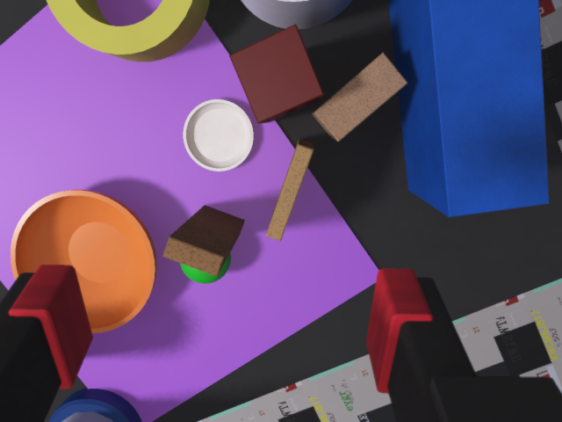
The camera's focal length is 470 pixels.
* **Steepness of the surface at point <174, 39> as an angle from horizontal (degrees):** 90°
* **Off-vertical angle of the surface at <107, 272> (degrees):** 90°
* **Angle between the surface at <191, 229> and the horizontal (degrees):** 90°
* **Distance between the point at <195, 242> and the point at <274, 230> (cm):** 5.4 cm
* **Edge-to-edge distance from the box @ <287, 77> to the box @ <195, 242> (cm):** 8.5 cm
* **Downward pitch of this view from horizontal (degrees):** 79°
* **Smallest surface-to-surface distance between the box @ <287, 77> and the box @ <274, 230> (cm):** 2.2 cm
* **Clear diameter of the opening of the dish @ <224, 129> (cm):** 5.4 cm
